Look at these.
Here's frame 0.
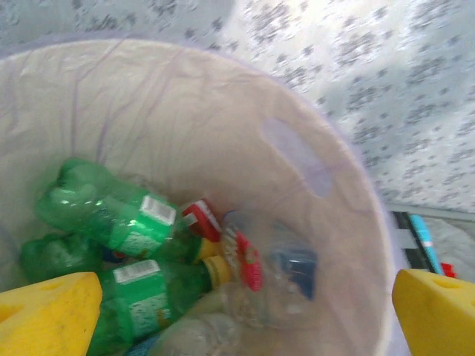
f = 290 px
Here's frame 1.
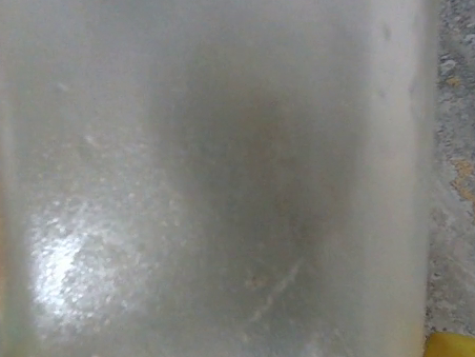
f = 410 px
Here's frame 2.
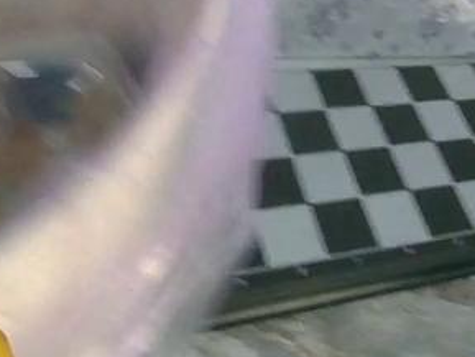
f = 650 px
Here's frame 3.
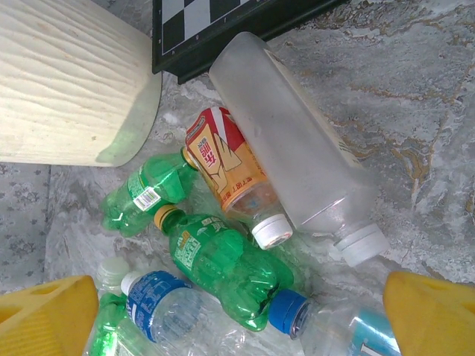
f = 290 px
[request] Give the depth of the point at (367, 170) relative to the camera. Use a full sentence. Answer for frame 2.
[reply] The distance from the camera to the point at (367, 170) is 0.463 metres.
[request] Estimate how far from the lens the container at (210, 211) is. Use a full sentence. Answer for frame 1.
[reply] Seen from the camera, the container at (210, 211) lies at a depth of 0.056 metres.
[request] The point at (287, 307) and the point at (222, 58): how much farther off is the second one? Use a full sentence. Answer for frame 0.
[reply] The front-to-back separation from the point at (287, 307) back to the point at (222, 58) is 0.035 metres.
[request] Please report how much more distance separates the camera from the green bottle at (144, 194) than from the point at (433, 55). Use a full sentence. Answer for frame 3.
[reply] The range offset of the green bottle at (144, 194) beyond the point at (433, 55) is 0.115 metres.
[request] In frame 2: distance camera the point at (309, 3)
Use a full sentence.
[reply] The range from the camera to the point at (309, 3) is 0.543 metres.
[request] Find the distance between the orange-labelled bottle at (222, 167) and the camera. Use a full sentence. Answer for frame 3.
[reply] The camera is separated from the orange-labelled bottle at (222, 167) by 0.242 metres.
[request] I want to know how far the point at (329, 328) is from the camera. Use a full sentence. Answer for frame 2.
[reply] By my estimate, the point at (329, 328) is 0.435 metres from the camera.
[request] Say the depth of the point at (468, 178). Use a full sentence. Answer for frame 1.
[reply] The scene depth at the point at (468, 178) is 0.094 metres.
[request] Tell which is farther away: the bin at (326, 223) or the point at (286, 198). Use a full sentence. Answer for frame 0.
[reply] Between the bin at (326, 223) and the point at (286, 198), the object deeper in the scene is the point at (286, 198).
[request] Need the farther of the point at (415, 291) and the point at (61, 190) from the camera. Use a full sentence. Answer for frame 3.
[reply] Looking at the point at (415, 291) and the point at (61, 190), the one further back is the point at (61, 190).
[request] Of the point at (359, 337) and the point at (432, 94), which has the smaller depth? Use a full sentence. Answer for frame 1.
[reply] When the point at (359, 337) and the point at (432, 94) are compared by distance to the camera, the closer is the point at (359, 337).
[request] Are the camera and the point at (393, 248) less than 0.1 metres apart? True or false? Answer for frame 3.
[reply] False
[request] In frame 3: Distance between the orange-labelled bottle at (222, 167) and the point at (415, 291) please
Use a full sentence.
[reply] In the real scene, the orange-labelled bottle at (222, 167) and the point at (415, 291) are separated by 0.180 metres, point to point.
